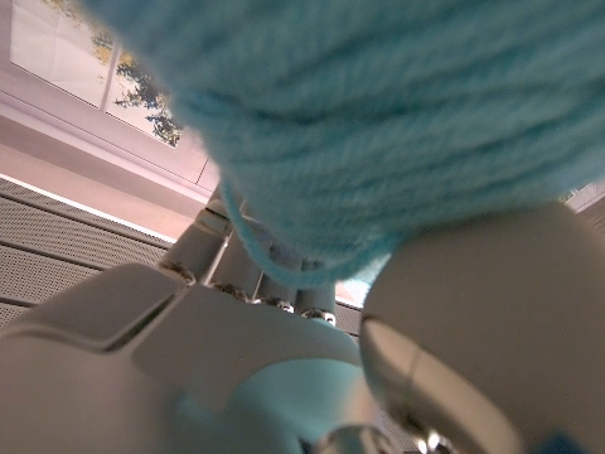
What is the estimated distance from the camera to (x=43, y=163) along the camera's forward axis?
1.707ft

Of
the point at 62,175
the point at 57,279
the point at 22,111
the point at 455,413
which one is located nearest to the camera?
the point at 455,413

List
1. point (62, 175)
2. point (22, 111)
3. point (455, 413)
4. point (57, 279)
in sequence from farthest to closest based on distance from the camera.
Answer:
1. point (57, 279)
2. point (62, 175)
3. point (22, 111)
4. point (455, 413)

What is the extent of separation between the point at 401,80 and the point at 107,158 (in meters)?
0.61

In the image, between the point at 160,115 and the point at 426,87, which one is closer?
the point at 426,87

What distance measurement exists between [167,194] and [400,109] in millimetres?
603

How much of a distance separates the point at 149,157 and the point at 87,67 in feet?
0.47

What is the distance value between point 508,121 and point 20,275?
1573 mm

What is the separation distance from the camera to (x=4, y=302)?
1064mm

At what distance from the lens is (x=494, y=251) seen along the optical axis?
0.05m

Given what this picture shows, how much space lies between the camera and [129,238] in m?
1.38

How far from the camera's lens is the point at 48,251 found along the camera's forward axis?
119.2 centimetres

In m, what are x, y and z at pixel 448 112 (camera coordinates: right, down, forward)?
(0.028, -0.020, 0.054)

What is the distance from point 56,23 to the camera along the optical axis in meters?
0.41

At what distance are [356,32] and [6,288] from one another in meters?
1.55

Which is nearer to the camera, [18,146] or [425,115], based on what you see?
[425,115]

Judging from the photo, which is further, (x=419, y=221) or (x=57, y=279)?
(x=57, y=279)

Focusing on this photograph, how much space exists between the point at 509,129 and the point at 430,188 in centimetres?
1.7

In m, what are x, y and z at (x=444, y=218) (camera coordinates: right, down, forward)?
(0.031, -0.002, 0.061)

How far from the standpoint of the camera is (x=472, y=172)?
2.22 inches

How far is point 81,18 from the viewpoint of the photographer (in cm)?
40.4

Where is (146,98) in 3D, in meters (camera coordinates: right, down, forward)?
(-0.255, -0.194, 0.472)

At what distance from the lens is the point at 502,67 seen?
0.167 ft
